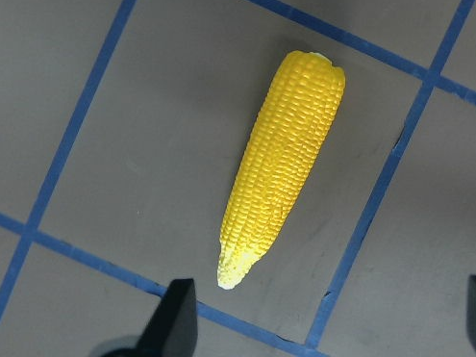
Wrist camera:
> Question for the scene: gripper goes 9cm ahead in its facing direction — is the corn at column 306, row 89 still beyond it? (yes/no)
Yes
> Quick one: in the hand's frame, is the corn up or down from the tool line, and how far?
Up by 6.8cm
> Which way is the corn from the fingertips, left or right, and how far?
Left by 0.4cm
